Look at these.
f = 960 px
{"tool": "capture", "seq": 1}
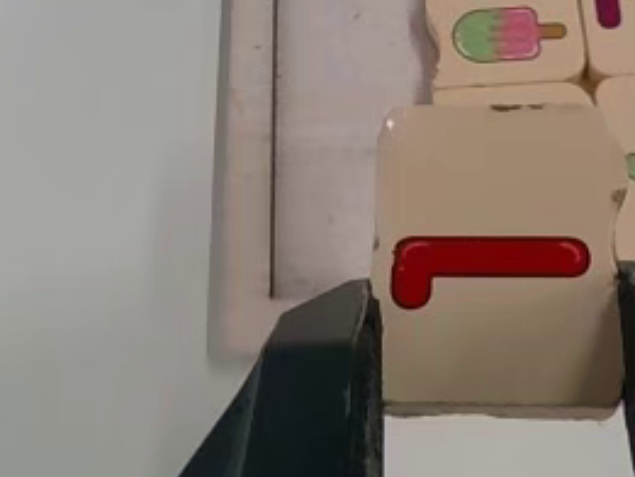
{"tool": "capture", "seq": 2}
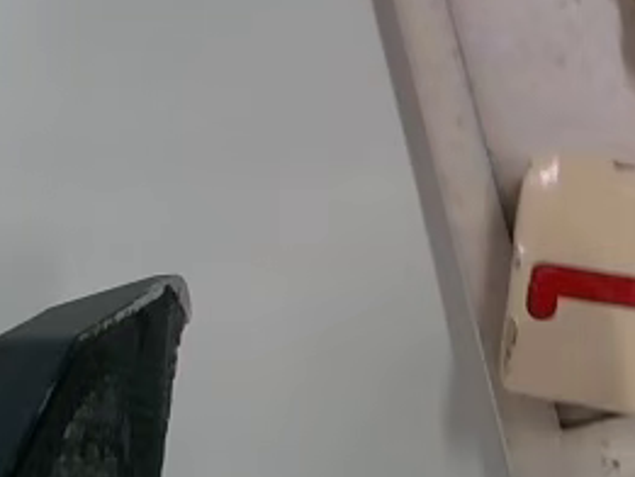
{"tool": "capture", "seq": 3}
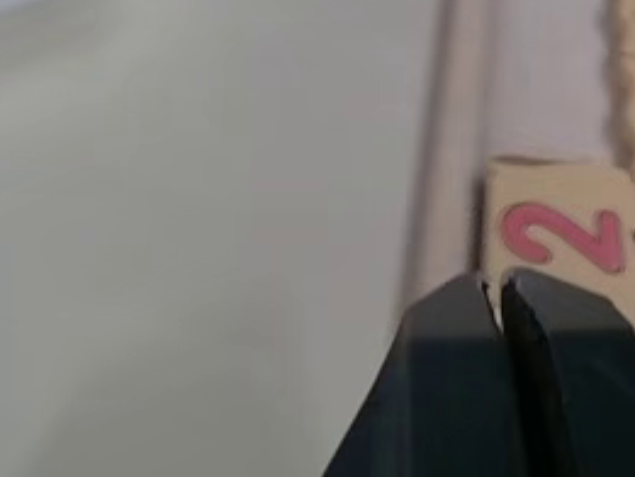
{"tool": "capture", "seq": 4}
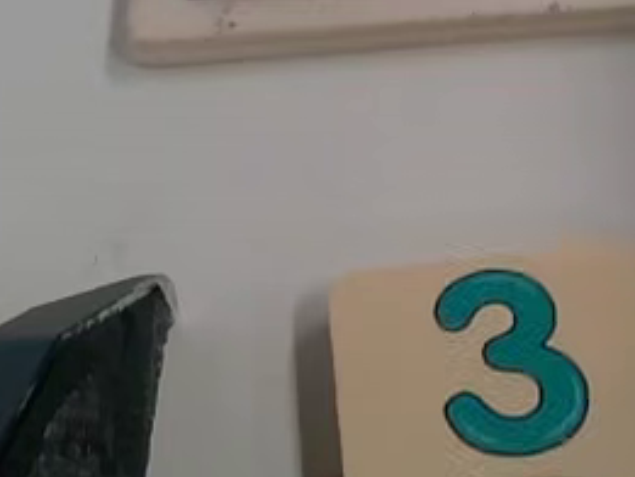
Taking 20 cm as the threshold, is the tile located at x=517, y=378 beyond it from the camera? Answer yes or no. No.
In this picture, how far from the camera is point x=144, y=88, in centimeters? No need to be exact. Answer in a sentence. Point x=144, y=88 sits 13 cm from the camera.
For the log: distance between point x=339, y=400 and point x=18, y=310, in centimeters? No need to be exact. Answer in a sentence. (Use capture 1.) Between point x=339, y=400 and point x=18, y=310, the distance is 11 cm.
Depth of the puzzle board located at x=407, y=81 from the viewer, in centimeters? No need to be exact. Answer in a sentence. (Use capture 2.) The puzzle board located at x=407, y=81 sits 15 cm from the camera.
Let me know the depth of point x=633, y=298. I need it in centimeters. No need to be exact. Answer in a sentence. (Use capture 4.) Point x=633, y=298 has a depth from the camera of 10 cm.
